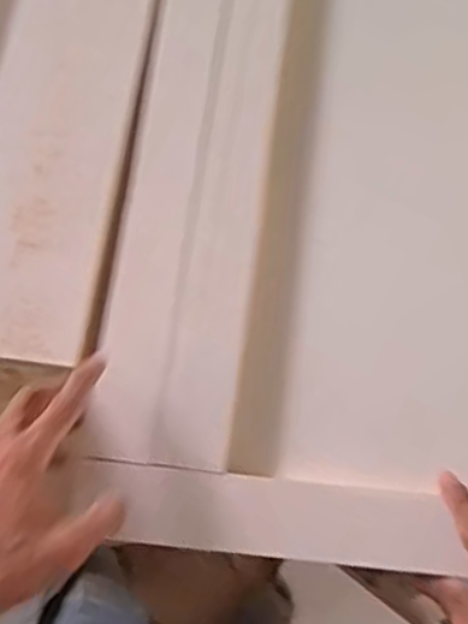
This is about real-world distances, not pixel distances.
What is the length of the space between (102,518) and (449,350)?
11.78 inches

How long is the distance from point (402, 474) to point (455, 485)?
4.5cm

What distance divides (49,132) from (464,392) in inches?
15.36

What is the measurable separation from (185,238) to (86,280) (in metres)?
0.082

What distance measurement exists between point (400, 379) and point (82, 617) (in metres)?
0.297

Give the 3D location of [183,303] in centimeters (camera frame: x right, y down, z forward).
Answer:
(-3.7, -0.7, 58.6)

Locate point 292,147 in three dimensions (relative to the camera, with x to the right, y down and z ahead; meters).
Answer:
(0.047, -0.132, 0.628)

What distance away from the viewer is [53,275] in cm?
61.3

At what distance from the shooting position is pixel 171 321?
0.583 metres

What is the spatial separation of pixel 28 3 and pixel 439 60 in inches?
14.30

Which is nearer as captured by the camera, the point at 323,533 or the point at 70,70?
the point at 323,533

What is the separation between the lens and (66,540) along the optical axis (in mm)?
470

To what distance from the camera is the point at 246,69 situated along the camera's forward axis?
0.635 meters

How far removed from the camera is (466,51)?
0.684 meters

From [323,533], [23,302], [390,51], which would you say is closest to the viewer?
[323,533]

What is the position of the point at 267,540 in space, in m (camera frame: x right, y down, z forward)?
(0.022, 0.149, 0.540)

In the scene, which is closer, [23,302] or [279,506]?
[279,506]

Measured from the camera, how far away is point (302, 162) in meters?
0.631

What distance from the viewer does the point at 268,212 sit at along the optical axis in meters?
0.609

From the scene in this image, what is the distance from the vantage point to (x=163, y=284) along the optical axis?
59.3 cm

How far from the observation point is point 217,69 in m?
0.638

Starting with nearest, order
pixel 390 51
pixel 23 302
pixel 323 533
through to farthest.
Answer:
pixel 323 533, pixel 23 302, pixel 390 51
